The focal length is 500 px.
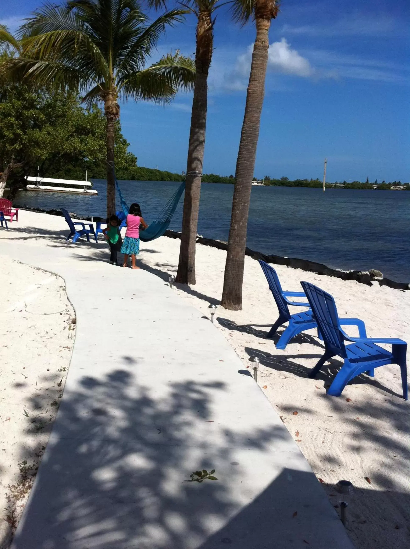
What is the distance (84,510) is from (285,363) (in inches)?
112

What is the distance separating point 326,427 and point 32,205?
107ft

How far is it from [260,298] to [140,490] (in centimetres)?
578

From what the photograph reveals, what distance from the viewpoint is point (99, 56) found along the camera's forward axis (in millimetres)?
11438

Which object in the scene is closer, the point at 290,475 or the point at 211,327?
the point at 290,475

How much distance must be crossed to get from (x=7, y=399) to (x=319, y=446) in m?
2.20

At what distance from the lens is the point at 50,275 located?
7984 mm

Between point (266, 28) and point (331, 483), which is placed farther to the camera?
point (266, 28)

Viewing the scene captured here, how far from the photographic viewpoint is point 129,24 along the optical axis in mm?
12031

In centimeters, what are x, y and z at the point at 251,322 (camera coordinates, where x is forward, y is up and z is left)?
(654, -62, -60)

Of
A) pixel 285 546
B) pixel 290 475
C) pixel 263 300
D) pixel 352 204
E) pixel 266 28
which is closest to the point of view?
pixel 285 546

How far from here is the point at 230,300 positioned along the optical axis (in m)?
7.05

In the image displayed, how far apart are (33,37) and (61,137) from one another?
9.41 meters

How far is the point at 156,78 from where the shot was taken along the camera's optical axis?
12.6 m

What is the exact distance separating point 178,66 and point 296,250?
9.64 meters

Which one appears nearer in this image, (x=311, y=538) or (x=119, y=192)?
(x=311, y=538)

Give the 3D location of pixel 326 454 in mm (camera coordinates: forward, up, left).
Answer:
(3131, -1122, -760)

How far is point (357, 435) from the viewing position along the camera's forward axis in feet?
11.1

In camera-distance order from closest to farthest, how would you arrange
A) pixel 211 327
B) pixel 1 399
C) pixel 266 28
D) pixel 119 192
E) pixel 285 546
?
pixel 285 546
pixel 1 399
pixel 211 327
pixel 266 28
pixel 119 192

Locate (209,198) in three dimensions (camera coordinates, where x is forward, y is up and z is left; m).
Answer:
(65.44, 9.84, -0.52)

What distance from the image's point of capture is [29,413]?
3.40 metres

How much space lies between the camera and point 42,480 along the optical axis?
2531 millimetres

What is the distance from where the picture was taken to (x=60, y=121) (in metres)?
20.2
